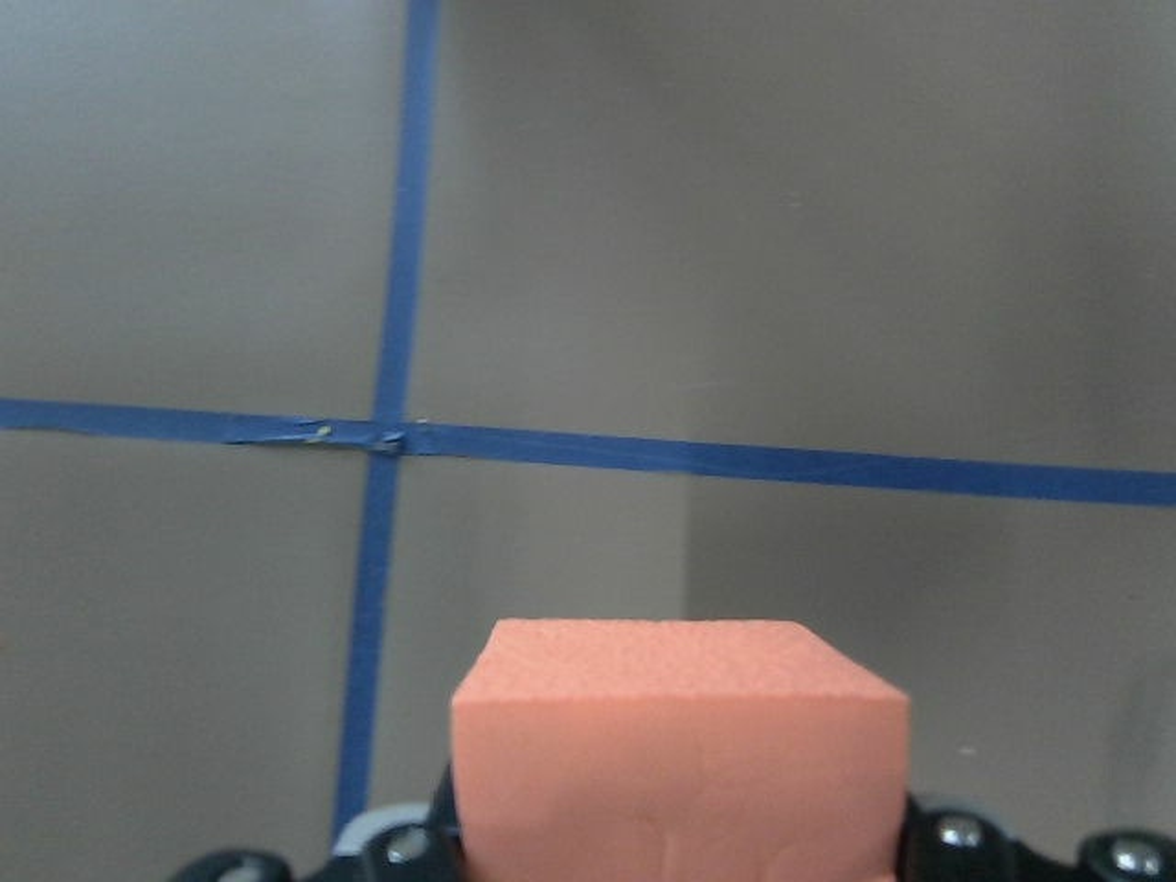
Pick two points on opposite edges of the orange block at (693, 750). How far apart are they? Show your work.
Physical size ≈ 5.8 cm
Endpoints: (452, 750), (906, 750)
Size in the image = 906 − 452 = 454 px
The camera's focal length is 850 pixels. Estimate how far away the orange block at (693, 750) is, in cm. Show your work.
Distance = focal length × physical size / size in the image = 850 × 5.8 / 454 = 10.9 cm
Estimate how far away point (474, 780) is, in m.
0.108
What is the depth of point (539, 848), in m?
0.109
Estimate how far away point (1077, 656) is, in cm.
24.0
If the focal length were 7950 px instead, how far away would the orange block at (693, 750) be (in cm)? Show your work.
Distance = focal length × physical size / size in the image = 7950 × 5.8 / 454 = 101.6 cm
